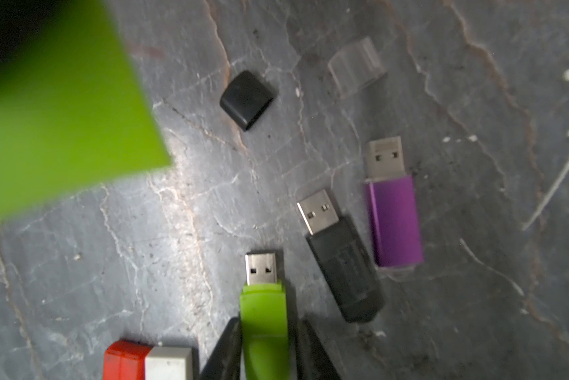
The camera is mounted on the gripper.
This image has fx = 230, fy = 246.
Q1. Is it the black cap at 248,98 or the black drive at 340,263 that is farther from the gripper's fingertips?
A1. the black cap

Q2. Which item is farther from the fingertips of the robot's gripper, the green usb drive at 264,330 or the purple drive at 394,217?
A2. the purple drive

